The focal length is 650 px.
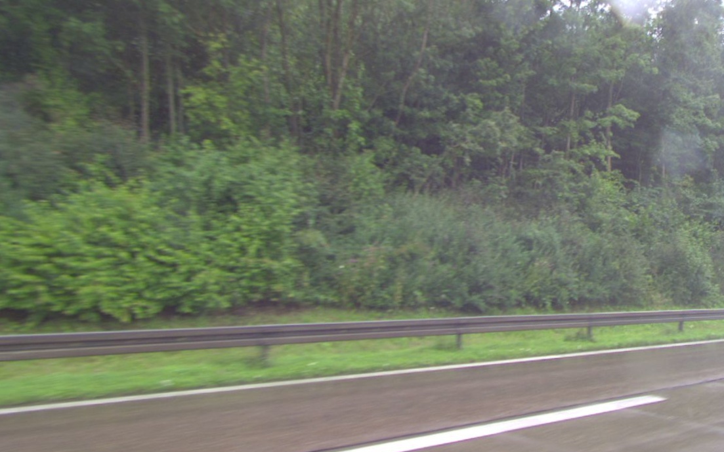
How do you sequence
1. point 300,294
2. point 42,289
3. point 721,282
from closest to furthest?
point 42,289, point 300,294, point 721,282

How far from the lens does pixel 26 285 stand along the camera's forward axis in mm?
12780

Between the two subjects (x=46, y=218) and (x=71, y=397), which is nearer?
(x=71, y=397)

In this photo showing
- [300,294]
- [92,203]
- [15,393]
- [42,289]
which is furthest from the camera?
[300,294]

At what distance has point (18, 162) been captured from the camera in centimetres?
1512

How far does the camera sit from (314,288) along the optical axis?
1661 cm

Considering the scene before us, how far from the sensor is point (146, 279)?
14.1 metres

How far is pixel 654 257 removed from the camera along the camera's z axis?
25.0 m

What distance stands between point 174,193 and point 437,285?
7344 mm

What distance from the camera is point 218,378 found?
31.1 ft

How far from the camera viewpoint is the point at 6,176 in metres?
15.0

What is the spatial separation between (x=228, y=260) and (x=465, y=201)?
35.4ft

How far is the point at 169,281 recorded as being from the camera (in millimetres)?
14290

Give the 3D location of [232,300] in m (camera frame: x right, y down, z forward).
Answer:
(-2.87, 1.62, 15.14)

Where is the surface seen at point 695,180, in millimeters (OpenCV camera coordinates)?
(20653, -2840, 38369)

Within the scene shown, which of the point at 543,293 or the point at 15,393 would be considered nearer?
the point at 15,393

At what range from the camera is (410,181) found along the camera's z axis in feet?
78.8

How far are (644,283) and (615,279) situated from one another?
1095mm

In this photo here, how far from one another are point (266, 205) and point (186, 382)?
775 cm

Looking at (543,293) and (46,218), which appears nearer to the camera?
(46,218)

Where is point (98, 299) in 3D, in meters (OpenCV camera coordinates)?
(-5.06, 1.41, 13.47)

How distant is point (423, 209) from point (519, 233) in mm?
3615

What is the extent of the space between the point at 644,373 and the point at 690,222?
899 inches
